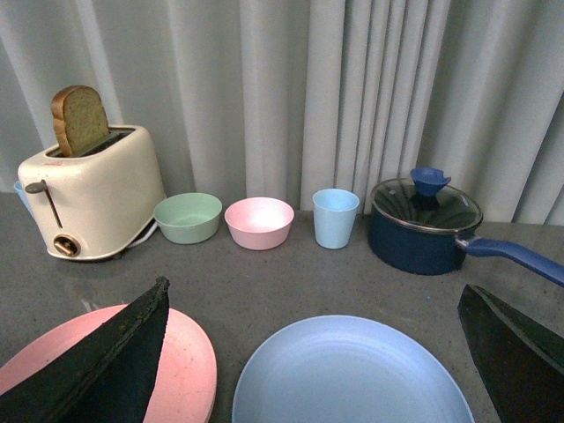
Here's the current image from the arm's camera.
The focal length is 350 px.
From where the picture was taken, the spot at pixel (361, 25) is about 19 inches away.
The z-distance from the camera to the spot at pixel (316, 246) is 23 inches.
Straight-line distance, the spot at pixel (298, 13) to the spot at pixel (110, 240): 18 inches.
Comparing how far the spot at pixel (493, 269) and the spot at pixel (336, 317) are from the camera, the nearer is the spot at pixel (336, 317).
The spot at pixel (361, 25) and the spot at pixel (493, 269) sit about 16 inches from each other.
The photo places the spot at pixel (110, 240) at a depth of 21 inches.
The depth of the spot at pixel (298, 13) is 21 inches.
